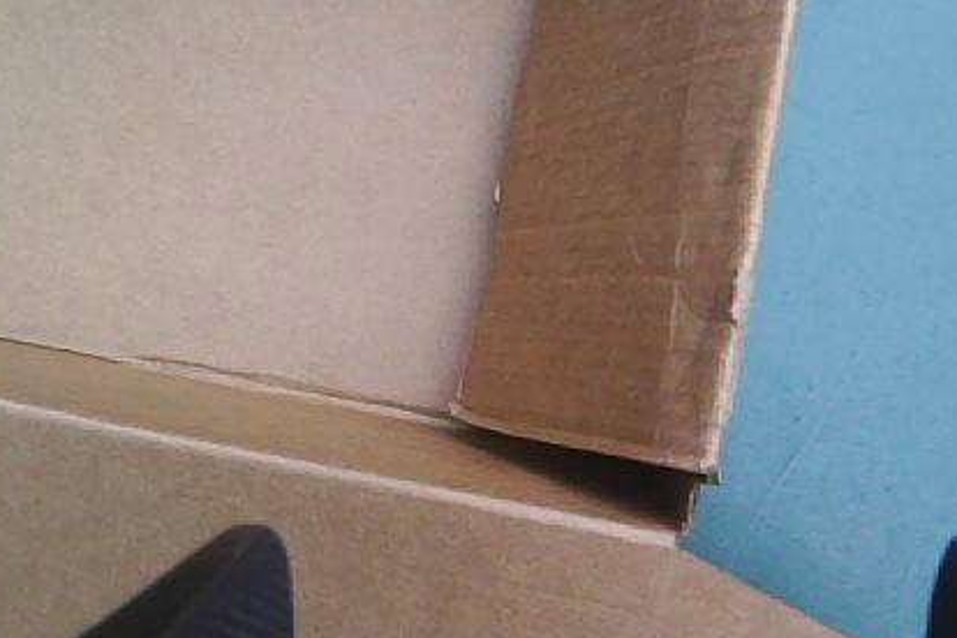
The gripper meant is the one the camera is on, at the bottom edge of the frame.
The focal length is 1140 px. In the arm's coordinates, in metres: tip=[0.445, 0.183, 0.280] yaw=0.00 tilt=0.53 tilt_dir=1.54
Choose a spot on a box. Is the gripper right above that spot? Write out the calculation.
Box: pixel (197, 63)
Spot straight below the gripper: (584, 549)
Offset right in the picture ≈ -0.112 m
Offset up in the picture ≈ 0.132 m
Picture right, in the arm's axes = (cos(yaw), sin(yaw)) = (cos(0.00), sin(0.00)) = (1.000, 0.000)
Picture up, in the arm's axes = (-sin(yaw), cos(yaw)) = (0.000, 1.000)
Move = offset right × picture right + offset up × picture up = -0.112 × (1.000, 0.000) + 0.132 × (0.000, 1.000) = (-0.112, 0.132) m
New position = tip + move = (0.445, 0.183) + (-0.112, 0.132) = (0.333, 0.315) m
Length of the move = √((-0.112)² + 0.132²) = 0.173 m
Lined up (within 0.02 m)? 0.173 ≥ 0.02, so no
